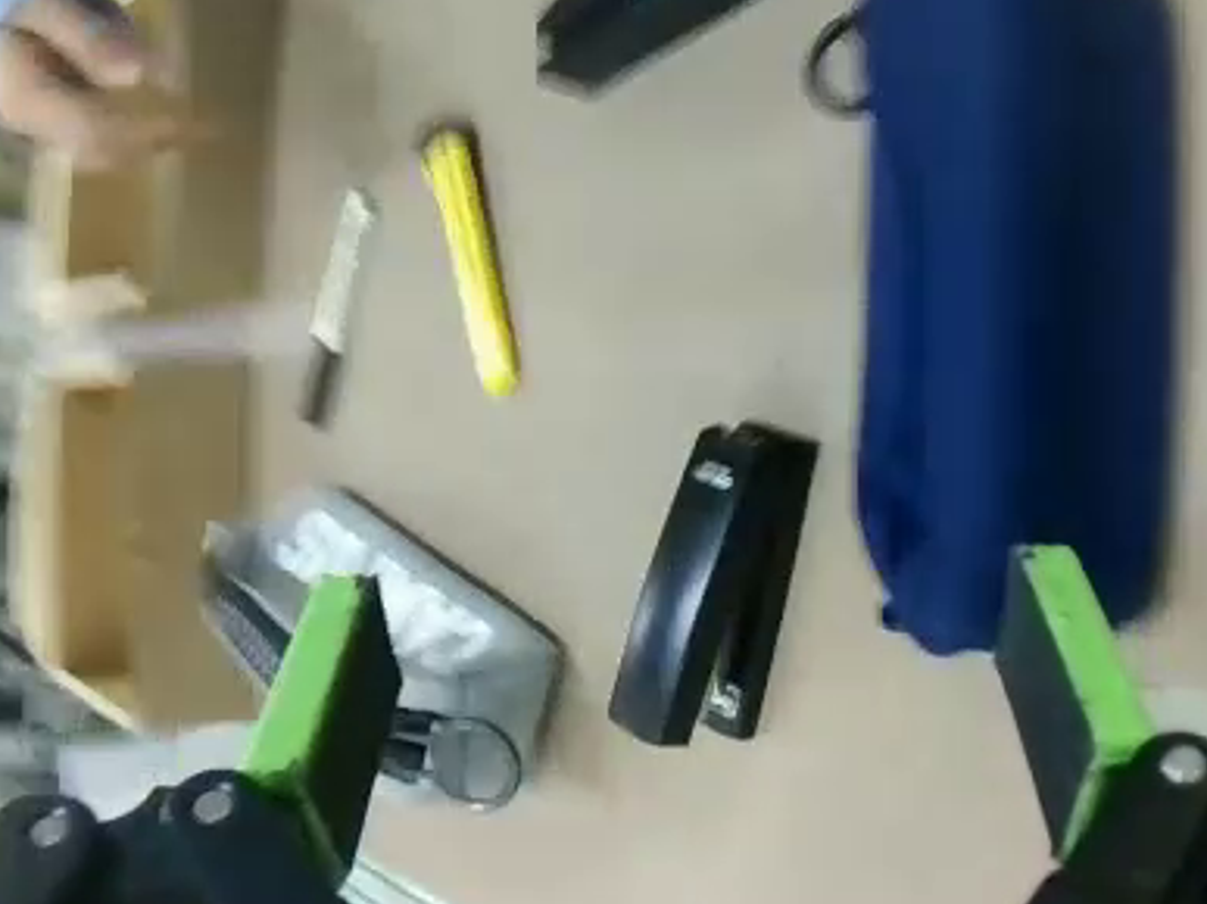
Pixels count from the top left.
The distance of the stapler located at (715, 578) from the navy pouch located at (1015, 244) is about 16.7 cm.
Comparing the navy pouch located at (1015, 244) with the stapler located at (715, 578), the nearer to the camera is the navy pouch.
